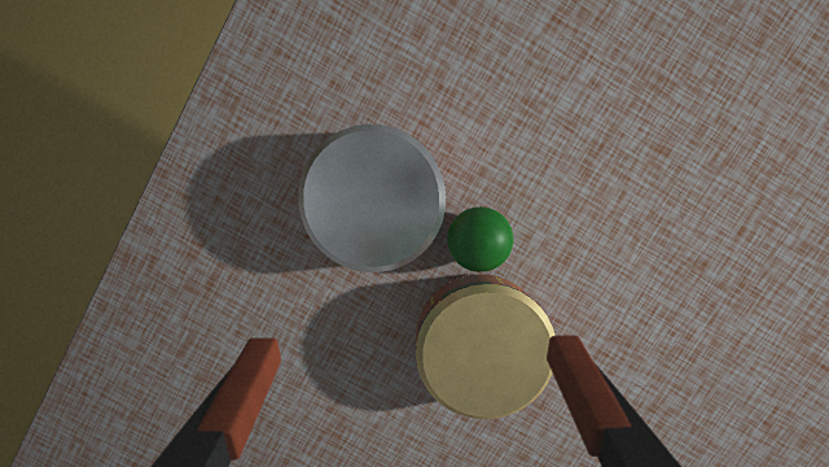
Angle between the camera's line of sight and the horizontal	83 degrees
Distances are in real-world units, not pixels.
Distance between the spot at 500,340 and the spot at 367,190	11.7 centimeters
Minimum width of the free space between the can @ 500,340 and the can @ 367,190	2.9 centimeters
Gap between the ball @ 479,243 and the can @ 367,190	0.6 centimeters
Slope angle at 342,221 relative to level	0 degrees
